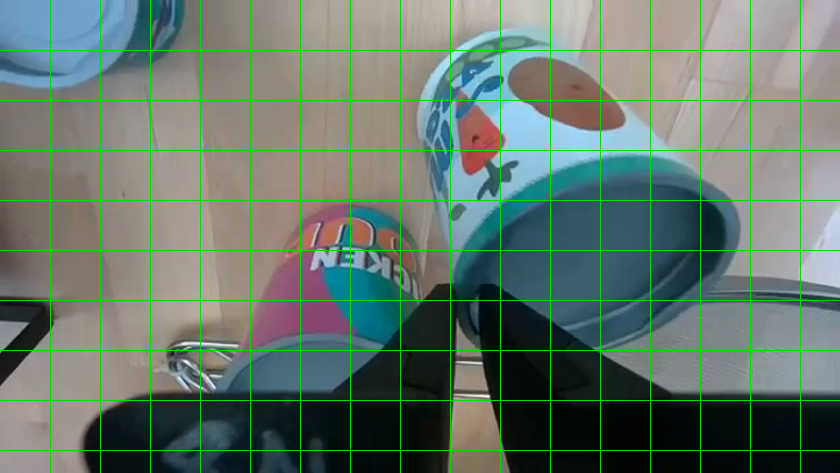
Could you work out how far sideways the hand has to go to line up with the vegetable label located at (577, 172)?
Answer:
Right by 0.9 inches.
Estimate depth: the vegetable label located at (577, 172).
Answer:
Approx. 3.4 inches.
